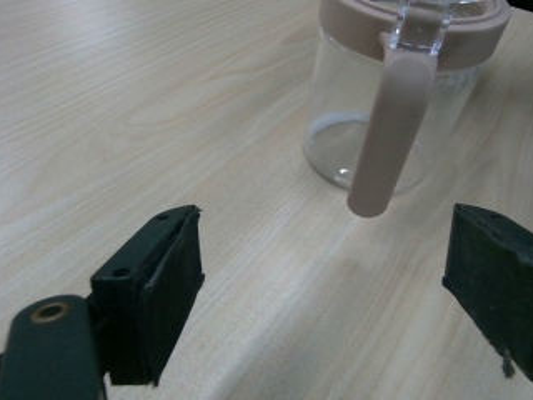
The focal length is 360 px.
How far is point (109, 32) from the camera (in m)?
0.298
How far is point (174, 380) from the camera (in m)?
0.131
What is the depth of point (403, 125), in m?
0.128
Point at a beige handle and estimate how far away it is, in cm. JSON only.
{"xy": [407, 79], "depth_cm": 11.9}
